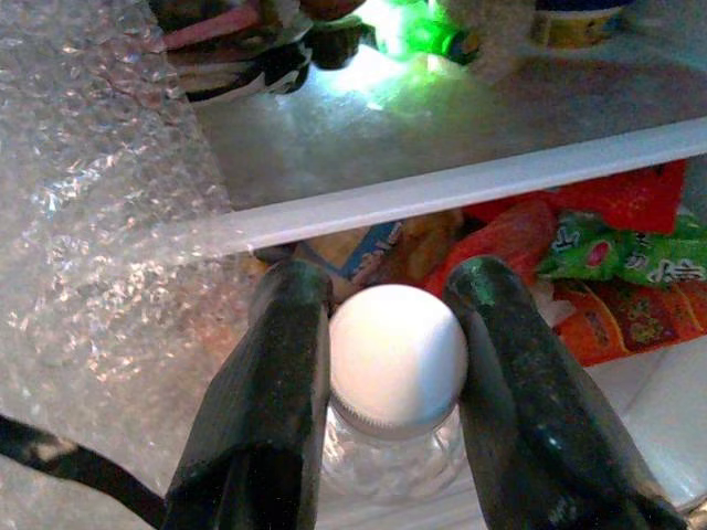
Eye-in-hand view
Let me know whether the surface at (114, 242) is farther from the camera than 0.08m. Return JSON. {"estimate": true}
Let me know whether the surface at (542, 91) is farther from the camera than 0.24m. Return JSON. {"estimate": true}
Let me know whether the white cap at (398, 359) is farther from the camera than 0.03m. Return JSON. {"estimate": true}
